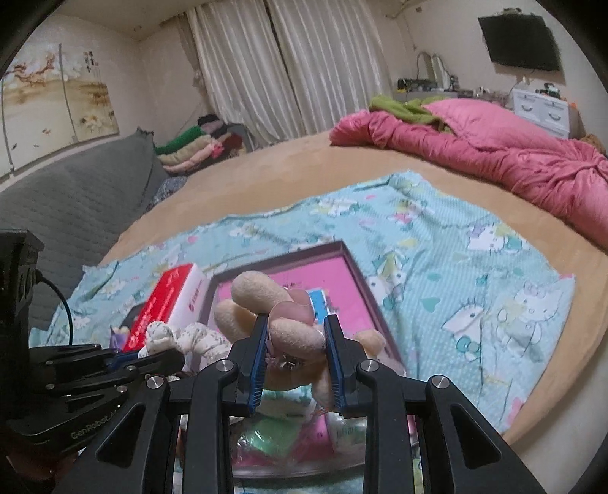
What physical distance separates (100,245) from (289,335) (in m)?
1.18

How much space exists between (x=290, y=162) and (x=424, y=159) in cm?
59.3

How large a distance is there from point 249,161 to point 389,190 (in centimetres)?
105.1

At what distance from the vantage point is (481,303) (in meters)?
0.22

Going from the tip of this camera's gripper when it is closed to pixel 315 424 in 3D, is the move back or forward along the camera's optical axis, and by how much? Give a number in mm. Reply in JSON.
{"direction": "forward", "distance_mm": 54}

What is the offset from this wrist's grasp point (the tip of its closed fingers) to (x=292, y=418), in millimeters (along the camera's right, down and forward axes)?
(-7, 91, 29)

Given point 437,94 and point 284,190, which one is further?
point 437,94

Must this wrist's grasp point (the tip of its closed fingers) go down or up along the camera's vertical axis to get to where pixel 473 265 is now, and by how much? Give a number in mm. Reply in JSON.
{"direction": "up", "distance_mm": 28}

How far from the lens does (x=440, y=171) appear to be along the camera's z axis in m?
0.57

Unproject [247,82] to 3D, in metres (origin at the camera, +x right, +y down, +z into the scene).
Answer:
(-0.603, -2.057, 2.091)

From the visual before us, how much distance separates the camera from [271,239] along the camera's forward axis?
0.50 meters

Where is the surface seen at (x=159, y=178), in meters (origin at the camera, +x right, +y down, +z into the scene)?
(-1.088, -0.636, 1.500)

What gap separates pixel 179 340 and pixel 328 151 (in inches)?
41.43

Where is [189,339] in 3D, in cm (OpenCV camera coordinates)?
(-8.7, 6.2, 16.2)

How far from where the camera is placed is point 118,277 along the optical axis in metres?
0.58

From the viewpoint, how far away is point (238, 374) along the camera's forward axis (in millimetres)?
75

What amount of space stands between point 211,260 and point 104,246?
816mm

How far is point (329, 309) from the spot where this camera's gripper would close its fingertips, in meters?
0.17

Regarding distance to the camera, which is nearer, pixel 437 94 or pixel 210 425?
pixel 210 425

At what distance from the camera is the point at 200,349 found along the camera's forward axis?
6.26 inches

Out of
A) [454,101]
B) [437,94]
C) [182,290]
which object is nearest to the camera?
[182,290]

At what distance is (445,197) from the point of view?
0.41 m

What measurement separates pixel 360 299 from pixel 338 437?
0.593ft

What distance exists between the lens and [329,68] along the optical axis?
210.7 centimetres

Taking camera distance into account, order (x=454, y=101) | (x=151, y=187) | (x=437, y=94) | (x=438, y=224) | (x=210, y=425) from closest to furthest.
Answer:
(x=210, y=425), (x=438, y=224), (x=454, y=101), (x=151, y=187), (x=437, y=94)

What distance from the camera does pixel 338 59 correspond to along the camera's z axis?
80.60 inches

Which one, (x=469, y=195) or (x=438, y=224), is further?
(x=469, y=195)
